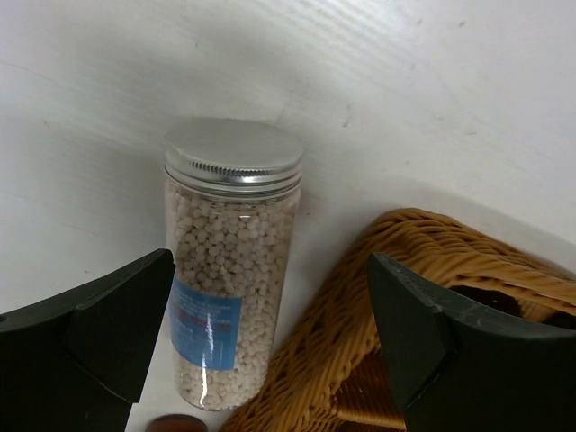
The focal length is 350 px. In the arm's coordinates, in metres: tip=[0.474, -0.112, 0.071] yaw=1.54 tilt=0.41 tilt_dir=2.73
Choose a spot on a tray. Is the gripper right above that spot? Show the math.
Tray: at (349, 315)
Where the gripper would land: (268, 257)
Offset right in the picture ≈ 0.043 m
Offset up in the picture ≈ -0.048 m
Picture right, in the arm's axes = (cos(yaw), sin(yaw)) = (cos(1.54), sin(1.54)) = (0.031, 1.000)
Picture up, in the arm's axes = (-sin(yaw), cos(yaw)) = (-1.000, 0.031)
Move = offset right * picture right + offset up * picture up = 0.043 * (0.031, 1.000) + (-0.048) * (-1.000, 0.031) = (0.049, 0.042) m
New position = tip + move = (0.474, -0.112) + (0.049, 0.042) = (0.523, -0.070) m
Length of the move = sqrt(0.049^2 + 0.042^2) = 0.065 m
Lined up (within 0.02 m)? 0.065 >= 0.02, so no
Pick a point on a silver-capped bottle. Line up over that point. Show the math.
Silver-capped bottle: at (229, 271)
Where the gripper would land: (268, 257)
Offset right in the picture ≈ -0.017 m
Offset up in the picture ≈ -0.004 m
Picture right, in the arm's axes = (cos(yaw), sin(yaw)) = (cos(1.54), sin(1.54)) = (0.031, 1.000)
Picture up, in the arm's axes = (-sin(yaw), cos(yaw)) = (-1.000, 0.031)
Move = offset right * picture right + offset up * picture up = -0.017 * (0.031, 1.000) + (-0.004) * (-1.000, 0.031) = (0.003, -0.017) m
New position = tip + move = (0.474, -0.112) + (0.003, -0.017) = (0.477, -0.129) m
Length of the move = sqrt(0.003^2 + (-0.017)^2) = 0.017 m
Lined up before the move (within 0.02 m)? 0.017 < 0.02, so yes
